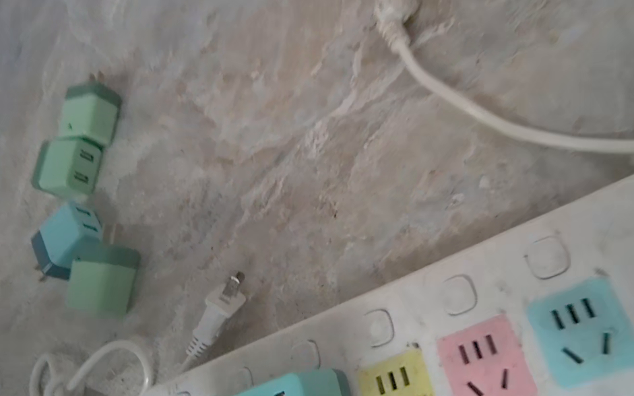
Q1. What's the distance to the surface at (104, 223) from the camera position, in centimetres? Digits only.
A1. 40.3

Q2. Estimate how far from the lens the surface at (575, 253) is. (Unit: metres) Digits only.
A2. 0.191

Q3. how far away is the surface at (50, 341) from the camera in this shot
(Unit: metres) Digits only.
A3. 0.391

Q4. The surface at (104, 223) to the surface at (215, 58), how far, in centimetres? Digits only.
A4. 16.1

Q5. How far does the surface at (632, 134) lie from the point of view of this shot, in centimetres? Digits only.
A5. 22.2

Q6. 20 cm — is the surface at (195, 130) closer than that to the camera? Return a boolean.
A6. False

